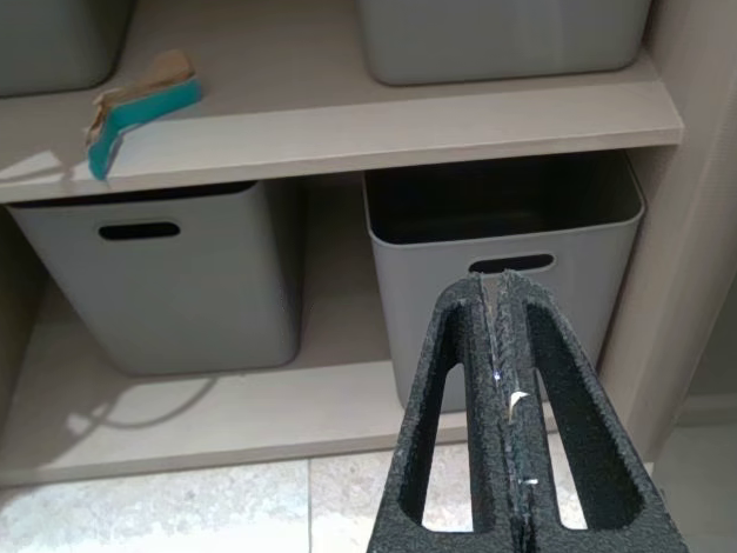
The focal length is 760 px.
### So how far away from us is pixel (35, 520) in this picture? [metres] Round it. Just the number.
0.88

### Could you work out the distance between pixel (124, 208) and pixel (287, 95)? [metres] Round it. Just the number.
0.21

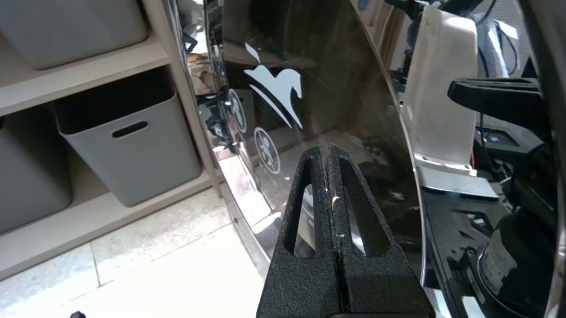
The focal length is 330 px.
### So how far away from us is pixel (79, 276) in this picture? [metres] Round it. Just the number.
0.85

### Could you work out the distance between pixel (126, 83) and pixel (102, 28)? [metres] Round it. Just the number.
0.24

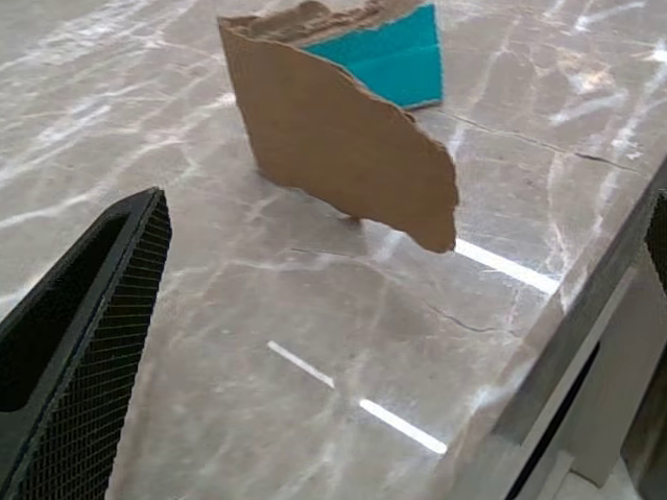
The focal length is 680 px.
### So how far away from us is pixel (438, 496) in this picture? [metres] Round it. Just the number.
0.12

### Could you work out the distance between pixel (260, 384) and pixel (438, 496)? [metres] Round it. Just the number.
0.04

